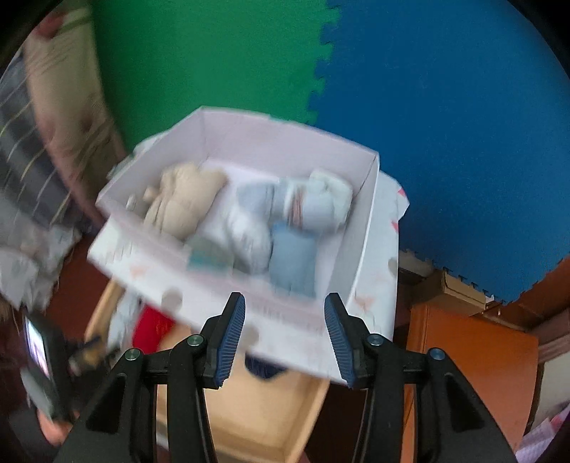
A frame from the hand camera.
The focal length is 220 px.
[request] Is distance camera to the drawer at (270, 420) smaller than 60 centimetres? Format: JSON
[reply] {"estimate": true}
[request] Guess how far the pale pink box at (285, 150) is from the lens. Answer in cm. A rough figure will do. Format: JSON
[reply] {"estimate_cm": 30}
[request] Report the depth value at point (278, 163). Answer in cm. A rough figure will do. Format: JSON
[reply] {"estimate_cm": 33}
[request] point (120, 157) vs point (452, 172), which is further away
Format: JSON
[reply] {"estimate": "point (120, 157)"}
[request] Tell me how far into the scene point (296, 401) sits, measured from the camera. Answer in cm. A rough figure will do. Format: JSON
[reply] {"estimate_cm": 30}
